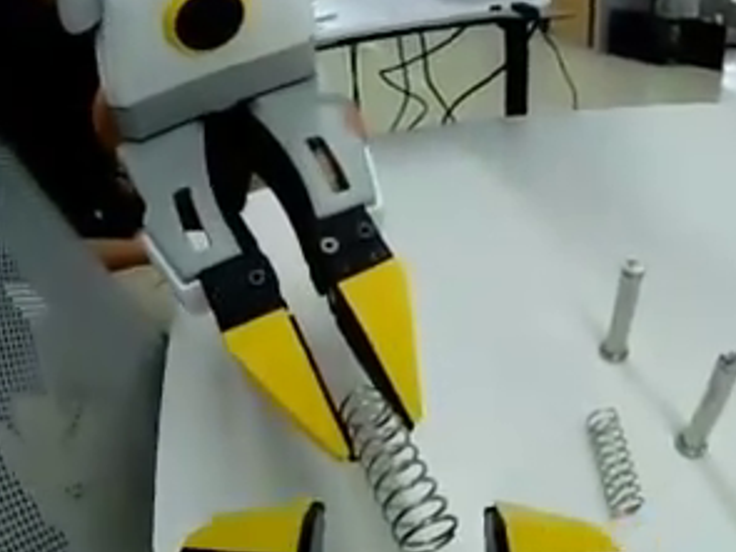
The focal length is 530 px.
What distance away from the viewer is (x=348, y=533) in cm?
20.1

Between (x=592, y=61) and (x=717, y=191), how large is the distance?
431.1 cm

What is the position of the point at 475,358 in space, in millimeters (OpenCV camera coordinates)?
(58, 45, 280)

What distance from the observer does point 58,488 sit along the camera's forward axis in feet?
0.651

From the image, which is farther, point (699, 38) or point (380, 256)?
point (699, 38)

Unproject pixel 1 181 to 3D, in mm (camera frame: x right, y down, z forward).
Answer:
(-199, -51, 233)

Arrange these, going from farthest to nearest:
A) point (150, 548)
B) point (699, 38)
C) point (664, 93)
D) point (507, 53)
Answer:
point (699, 38)
point (664, 93)
point (507, 53)
point (150, 548)

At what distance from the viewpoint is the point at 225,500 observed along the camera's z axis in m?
0.219

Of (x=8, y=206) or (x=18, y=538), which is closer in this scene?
(x=18, y=538)

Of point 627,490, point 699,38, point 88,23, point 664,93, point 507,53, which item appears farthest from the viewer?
point 699,38

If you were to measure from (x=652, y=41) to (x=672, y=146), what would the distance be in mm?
4467

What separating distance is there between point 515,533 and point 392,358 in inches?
2.67

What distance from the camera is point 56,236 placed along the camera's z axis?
267 millimetres

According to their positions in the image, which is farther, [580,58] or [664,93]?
[580,58]

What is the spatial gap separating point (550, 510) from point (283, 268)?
24.7 centimetres

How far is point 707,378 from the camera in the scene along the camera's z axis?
24.2 centimetres

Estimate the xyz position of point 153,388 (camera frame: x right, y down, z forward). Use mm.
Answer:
(-130, 68, 297)

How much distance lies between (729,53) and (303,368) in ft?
18.090

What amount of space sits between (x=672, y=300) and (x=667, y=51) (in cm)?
479.3

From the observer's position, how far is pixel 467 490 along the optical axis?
0.212 meters

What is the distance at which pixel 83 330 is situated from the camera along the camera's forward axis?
0.264 meters

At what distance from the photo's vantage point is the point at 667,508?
7.30 inches

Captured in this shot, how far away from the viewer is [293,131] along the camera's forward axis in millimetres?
181
